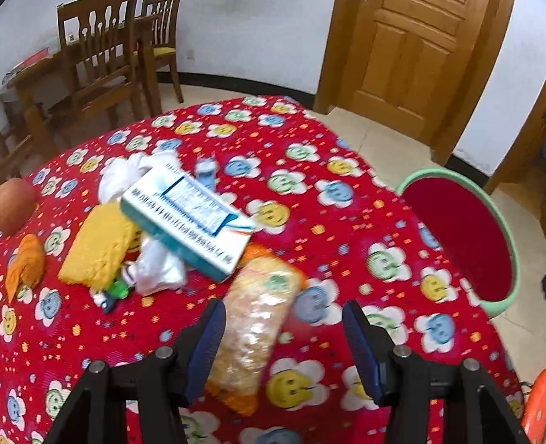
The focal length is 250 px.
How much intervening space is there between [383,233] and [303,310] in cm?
10.4

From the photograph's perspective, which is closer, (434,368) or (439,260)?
(434,368)

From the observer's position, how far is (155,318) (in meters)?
0.146

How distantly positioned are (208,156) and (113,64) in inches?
42.16

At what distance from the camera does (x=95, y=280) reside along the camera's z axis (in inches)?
5.19

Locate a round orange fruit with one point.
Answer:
[11,205]

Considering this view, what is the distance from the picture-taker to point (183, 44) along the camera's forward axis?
1.573 metres

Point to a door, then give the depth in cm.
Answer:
(401,47), 112.7 cm

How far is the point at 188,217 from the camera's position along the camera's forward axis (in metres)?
0.155

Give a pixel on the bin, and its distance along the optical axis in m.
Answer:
(429, 174), 0.329 m

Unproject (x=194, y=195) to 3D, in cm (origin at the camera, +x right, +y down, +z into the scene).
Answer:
(-5.5, -1.9, 16.7)

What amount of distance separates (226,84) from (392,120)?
1.279 metres

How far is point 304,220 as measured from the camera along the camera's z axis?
209mm

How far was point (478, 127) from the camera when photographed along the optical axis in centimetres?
103.5

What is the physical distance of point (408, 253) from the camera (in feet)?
0.634

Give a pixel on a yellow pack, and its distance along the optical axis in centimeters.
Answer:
[96, 247], 14.9 centimeters

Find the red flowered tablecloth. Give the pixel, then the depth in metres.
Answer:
[329,216], 0.215 metres

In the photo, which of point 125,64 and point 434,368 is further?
point 125,64

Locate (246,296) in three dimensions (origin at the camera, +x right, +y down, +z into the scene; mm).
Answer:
(-16, 45, 143)

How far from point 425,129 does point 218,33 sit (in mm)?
1662

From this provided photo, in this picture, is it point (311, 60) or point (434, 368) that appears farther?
point (311, 60)

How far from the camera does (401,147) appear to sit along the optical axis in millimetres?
1422
